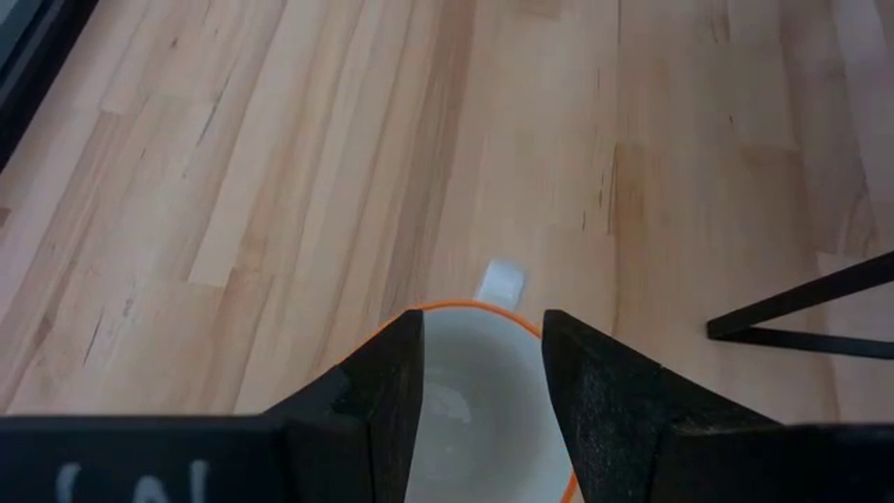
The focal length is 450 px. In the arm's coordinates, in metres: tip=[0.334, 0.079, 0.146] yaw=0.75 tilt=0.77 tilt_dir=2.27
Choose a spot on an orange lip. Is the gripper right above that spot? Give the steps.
Orange lip: at (444, 305)
Spot straight below the gripper: (471, 377)
Gap right in the picture: about -0.011 m
Gap up in the picture: about 0.024 m
Picture right, in the arm's axes = (cos(yaw), sin(yaw)) = (cos(0.75), sin(0.75)) = (0.732, 0.682)
Picture up, in the arm's axes = (-sin(yaw), cos(yaw)) = (-0.682, 0.732)
Move = gap right * picture right + gap up * picture up = -0.011 * (0.732, 0.682) + 0.024 * (-0.682, 0.732) = (-0.024, 0.010) m
New position = tip + move = (0.334, 0.079) + (-0.024, 0.010) = (0.310, 0.089) m
Length of the move = sqrt((-0.024)^2 + 0.010^2) = 0.026 m
Lined up (within 0.02 m)? 0.026 >= 0.02, so no
